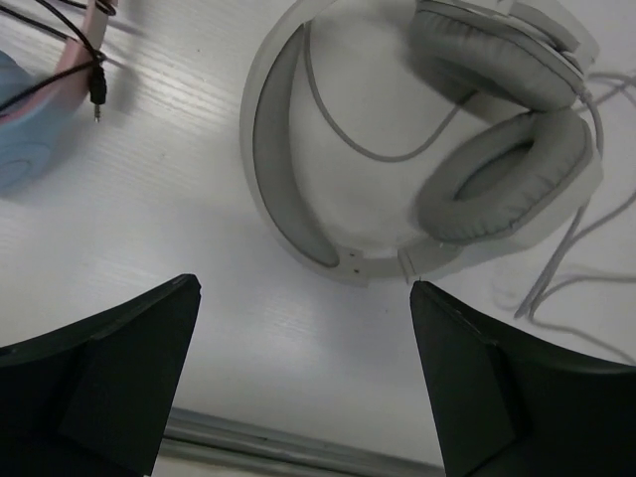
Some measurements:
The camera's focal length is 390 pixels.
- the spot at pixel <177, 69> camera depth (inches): 9.8
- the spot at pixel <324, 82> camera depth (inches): 10.6
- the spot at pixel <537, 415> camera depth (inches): 2.4
